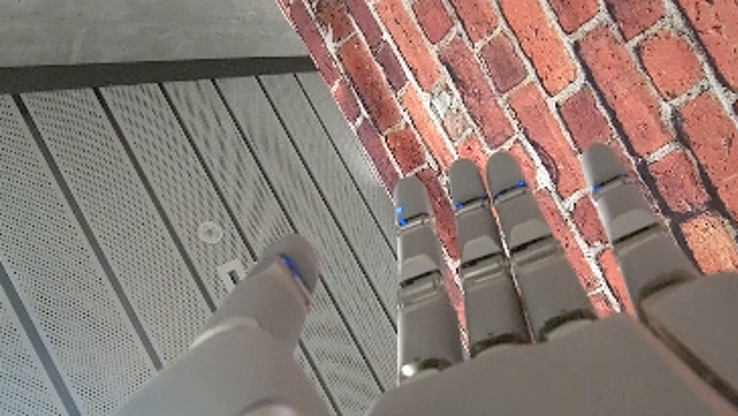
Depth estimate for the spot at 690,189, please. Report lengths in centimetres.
60.1 cm
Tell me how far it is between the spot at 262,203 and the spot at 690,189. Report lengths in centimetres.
135.6 cm
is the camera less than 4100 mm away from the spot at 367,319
yep
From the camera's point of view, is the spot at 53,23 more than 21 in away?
yep
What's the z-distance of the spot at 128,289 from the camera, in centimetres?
130.7 cm
